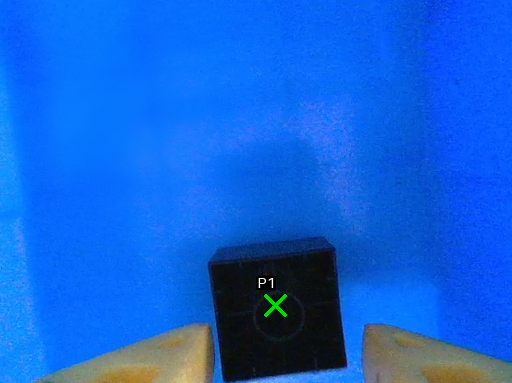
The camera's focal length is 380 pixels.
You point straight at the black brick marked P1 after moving 0 cm to the left and 1 cm up.
